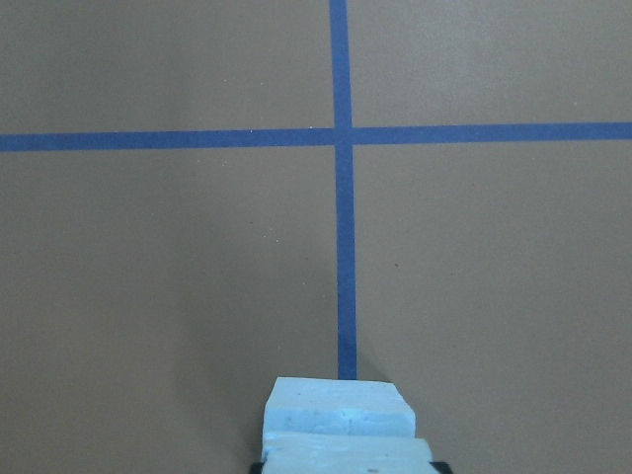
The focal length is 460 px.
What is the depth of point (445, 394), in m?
0.247
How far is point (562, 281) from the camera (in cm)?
25.1
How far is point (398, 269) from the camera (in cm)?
25.3
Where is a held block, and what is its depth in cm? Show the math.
Position in the image: (346, 456)
Edges: (264, 452), (430, 452)
Apparent size = 430 - 264 = 166 px
Physical size ≈ 6.0 cm
Depth = focal length · physical size / apparent size = 460 · 6.0 / 166 = 16.6 cm
